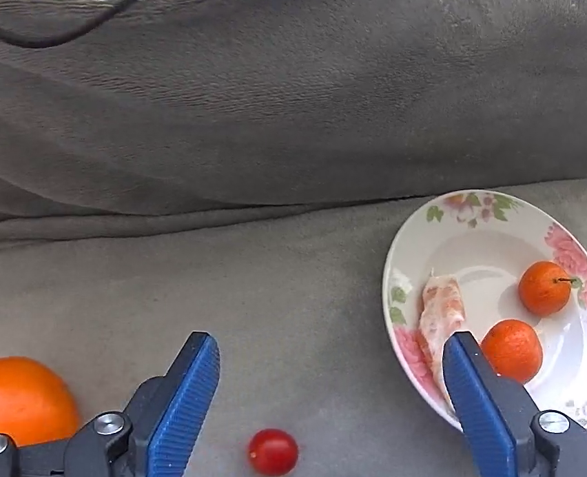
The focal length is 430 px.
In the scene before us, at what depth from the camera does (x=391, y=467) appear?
0.660 ft

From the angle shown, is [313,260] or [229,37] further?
[313,260]

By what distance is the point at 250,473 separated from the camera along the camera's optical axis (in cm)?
19.3

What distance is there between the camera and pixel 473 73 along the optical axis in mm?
197

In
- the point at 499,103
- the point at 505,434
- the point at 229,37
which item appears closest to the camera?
the point at 505,434

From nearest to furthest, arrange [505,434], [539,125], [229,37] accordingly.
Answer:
[505,434], [229,37], [539,125]

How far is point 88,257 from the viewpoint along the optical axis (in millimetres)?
244

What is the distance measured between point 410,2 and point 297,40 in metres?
0.051

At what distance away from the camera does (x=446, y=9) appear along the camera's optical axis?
0.523 ft

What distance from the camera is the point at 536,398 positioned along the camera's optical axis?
21.9 cm

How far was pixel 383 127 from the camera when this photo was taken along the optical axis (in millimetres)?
217

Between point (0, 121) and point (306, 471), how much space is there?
0.227 meters

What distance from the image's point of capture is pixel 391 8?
0.155 metres

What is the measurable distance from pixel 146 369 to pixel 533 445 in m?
0.198

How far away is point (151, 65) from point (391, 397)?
206mm

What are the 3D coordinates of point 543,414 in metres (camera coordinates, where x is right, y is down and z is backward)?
(0.051, 0.037, -0.071)

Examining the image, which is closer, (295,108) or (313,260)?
(295,108)

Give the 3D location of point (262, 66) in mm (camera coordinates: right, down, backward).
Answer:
(-13, -70, -163)

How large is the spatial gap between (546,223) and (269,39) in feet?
0.789

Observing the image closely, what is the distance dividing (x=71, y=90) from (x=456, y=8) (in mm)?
170

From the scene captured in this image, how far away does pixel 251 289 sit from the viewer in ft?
0.820

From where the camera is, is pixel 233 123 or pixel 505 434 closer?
pixel 505 434

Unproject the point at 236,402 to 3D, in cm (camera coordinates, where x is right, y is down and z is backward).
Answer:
(-3.1, 8.7, -21.2)
